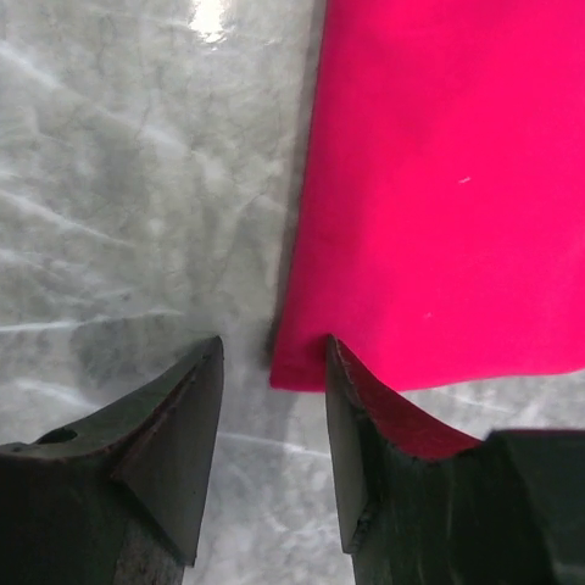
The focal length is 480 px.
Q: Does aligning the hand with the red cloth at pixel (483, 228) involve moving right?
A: yep
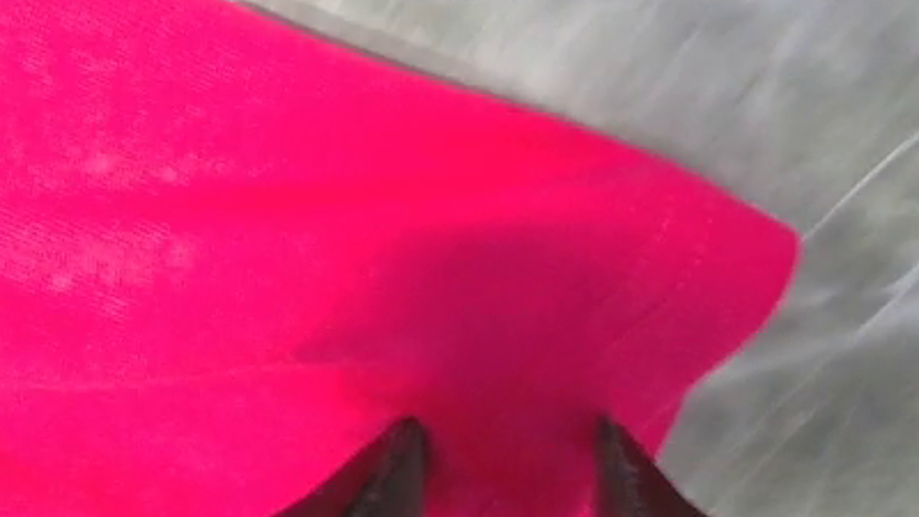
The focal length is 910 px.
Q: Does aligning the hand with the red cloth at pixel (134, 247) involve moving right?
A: nope
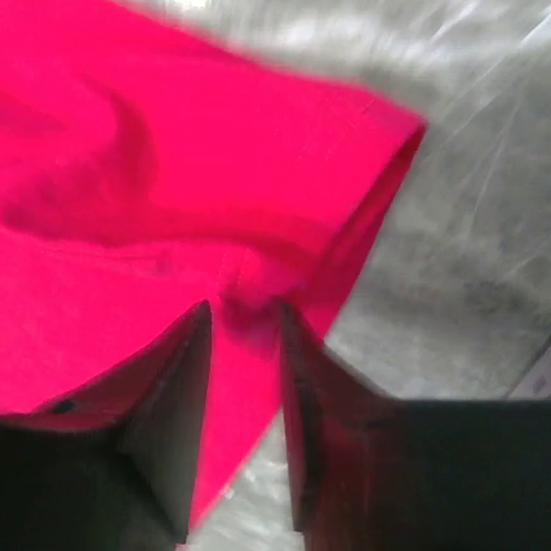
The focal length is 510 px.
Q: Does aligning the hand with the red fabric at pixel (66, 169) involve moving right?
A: nope
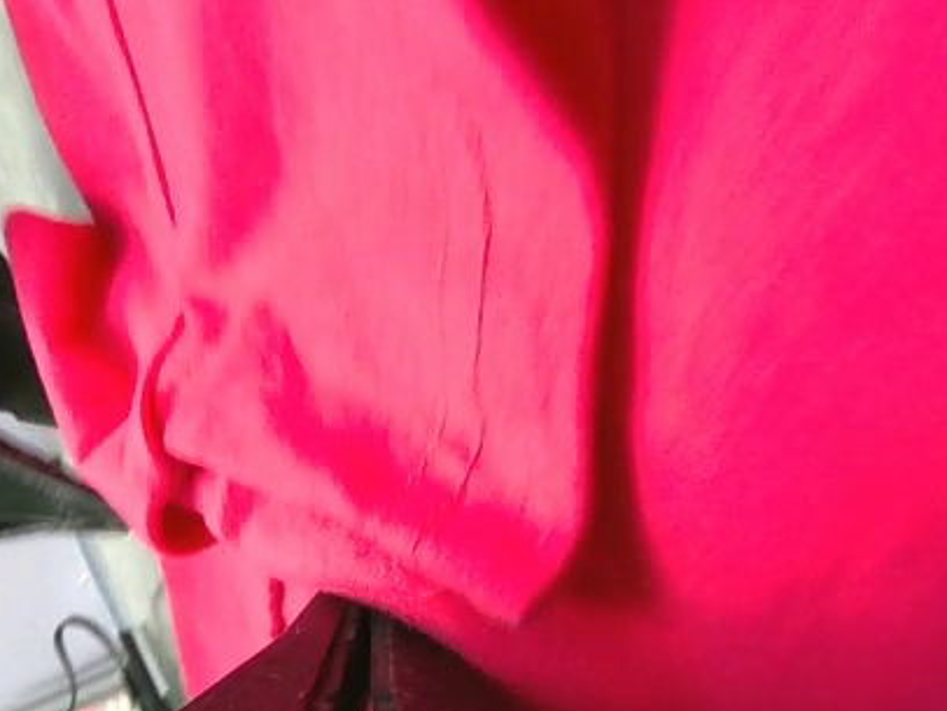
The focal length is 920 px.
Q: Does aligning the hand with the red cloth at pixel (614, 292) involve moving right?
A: yep
